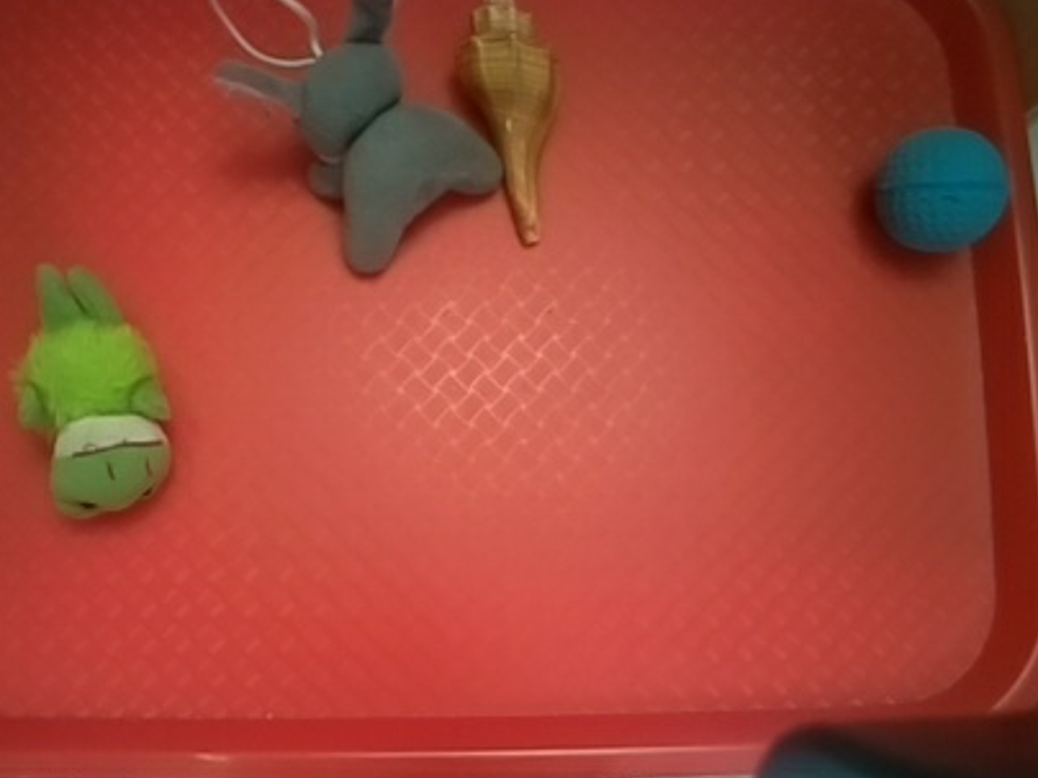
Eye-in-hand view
Suppose this picture is shown in a mirrored, selfie-style preview. Does the blue ball appear on the left or right side of the tan shell?
A. left B. right
Answer: A
In a horizontally flipped print of this photo, which half, left or right, should you tell a friend to check for the green plush?
A. left B. right
Answer: B
In a left-right mirrored copy of the photo, which side of the tan shell is the blue ball on, right or left?
A. left B. right
Answer: A
A curtain is lowered over the photo from its top edge. Which of the green plush or the tan shell gets covered first?
A. the tan shell B. the green plush
Answer: A
Viewing this photo on a small screen that starts at the top and scrolls down, which of the green plush or the blue ball comes into view first?
A. the blue ball B. the green plush
Answer: A
When pixel columns are numbered from the left, which object has the smaller column index, the gray animal or the green plush?
A. the green plush B. the gray animal
Answer: A
